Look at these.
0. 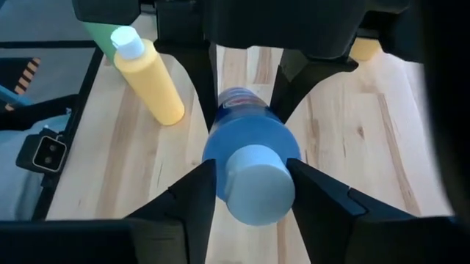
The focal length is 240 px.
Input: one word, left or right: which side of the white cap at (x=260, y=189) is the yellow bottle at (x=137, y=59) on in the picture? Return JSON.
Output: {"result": "left"}
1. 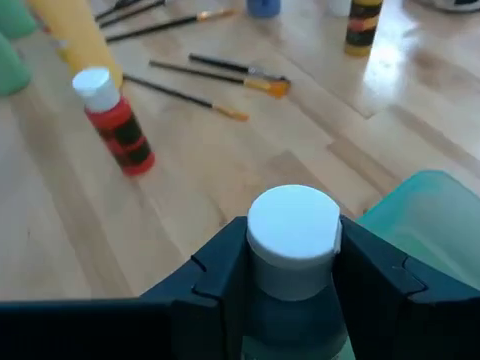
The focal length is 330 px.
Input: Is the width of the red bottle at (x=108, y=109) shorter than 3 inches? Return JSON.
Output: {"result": true}
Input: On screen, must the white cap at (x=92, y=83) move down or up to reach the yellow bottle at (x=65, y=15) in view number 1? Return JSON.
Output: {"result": "up"}
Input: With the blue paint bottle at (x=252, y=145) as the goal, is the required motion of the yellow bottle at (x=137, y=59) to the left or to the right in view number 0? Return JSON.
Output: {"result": "right"}
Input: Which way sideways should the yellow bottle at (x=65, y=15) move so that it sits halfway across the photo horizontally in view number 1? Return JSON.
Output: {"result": "right"}
